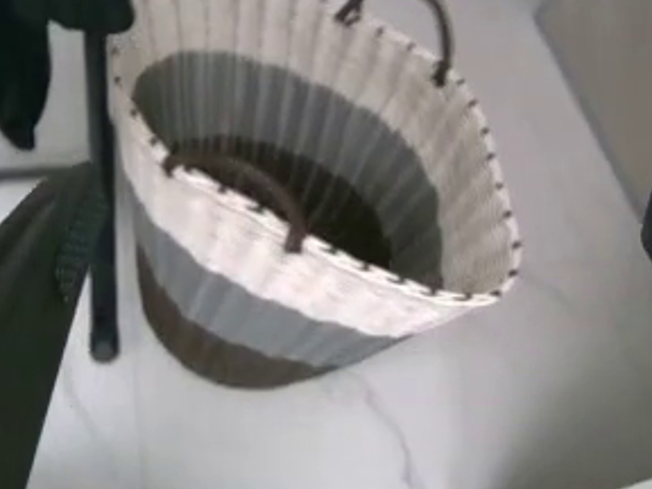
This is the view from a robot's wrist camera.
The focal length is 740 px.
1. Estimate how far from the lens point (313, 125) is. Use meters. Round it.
About 1.04 m.
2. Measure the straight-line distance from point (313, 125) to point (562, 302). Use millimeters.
About 580 mm.
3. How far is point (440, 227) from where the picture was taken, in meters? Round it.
About 0.91 m.
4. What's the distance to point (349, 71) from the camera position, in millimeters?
About 926 mm.
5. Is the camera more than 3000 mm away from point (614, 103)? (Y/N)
N.
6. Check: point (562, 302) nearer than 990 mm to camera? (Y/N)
N.
